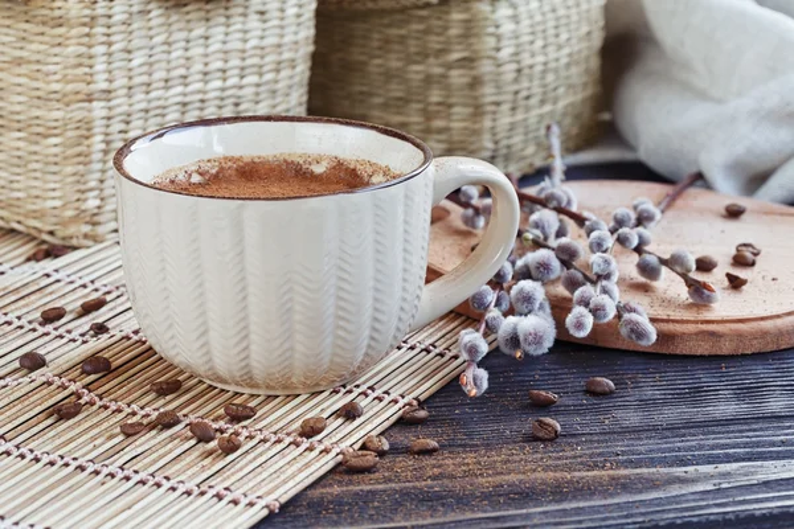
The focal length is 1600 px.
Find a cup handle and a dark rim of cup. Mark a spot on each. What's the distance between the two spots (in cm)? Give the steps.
Cup handle: at (488, 242), depth: about 54.5 cm
Dark rim of cup: at (271, 118), depth: about 55.3 cm
Difference across the image: about 8.6 cm
Depth difference = 55.3 - 54.5 = 0.8 cm
Distance = sqrt(difference across the image^2 + depth difference^2) = sqrt(8.6^2 + 0.8^2) = 8.6 cm
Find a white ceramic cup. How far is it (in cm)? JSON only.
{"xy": [293, 255], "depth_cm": 49.1}
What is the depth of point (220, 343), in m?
0.505
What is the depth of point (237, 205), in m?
0.484
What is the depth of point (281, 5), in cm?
65.6
